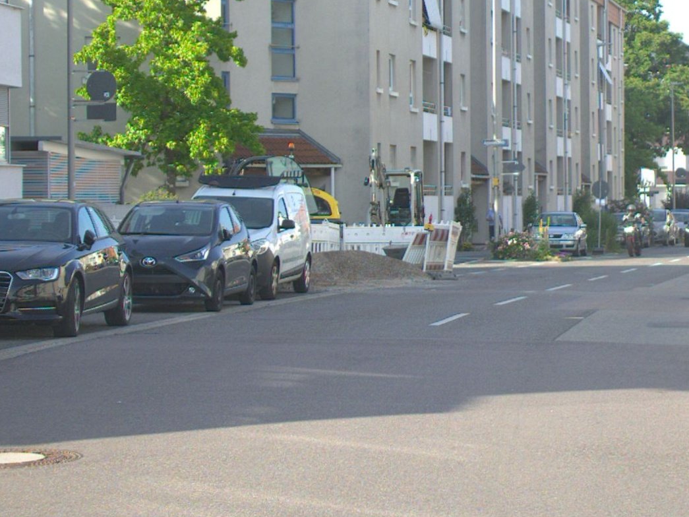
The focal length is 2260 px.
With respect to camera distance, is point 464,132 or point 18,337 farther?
point 464,132

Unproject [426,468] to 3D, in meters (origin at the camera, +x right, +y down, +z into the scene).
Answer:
(0.44, 1.11, 12.08)

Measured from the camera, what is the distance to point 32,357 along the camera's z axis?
2007cm

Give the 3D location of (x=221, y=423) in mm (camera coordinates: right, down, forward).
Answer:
(-773, 1035, 14277)

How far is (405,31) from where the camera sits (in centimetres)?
6834

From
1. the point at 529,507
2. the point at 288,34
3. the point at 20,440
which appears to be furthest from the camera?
the point at 288,34

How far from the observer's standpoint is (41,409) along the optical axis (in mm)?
15403

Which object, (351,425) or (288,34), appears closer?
(351,425)

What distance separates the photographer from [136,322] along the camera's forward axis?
25.6m

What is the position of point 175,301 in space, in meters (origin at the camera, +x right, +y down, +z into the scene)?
(-2.17, 0.55, 29.00)

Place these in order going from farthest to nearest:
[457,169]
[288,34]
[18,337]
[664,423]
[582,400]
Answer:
[457,169]
[288,34]
[18,337]
[582,400]
[664,423]

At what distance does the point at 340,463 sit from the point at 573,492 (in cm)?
160

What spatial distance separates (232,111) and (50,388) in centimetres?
4066

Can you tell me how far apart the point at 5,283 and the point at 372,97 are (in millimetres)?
46304

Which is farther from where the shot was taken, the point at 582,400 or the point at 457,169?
the point at 457,169

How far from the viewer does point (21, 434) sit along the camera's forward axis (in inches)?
547

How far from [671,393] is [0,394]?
16.3ft

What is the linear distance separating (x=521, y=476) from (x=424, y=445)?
1.37 m

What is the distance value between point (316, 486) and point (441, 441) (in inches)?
78.8

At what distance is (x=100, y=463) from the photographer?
12363 millimetres

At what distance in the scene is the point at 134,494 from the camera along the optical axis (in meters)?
11.1

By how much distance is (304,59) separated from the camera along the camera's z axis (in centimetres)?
6687

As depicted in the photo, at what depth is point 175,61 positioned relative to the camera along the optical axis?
5773 centimetres
